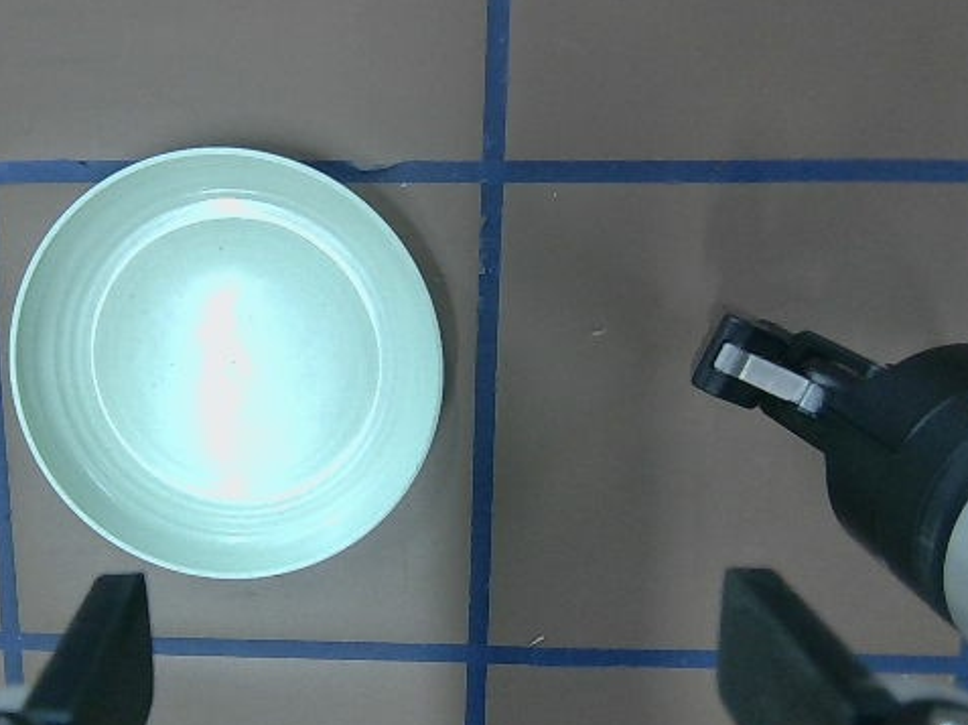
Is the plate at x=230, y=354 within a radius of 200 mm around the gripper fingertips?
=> nope
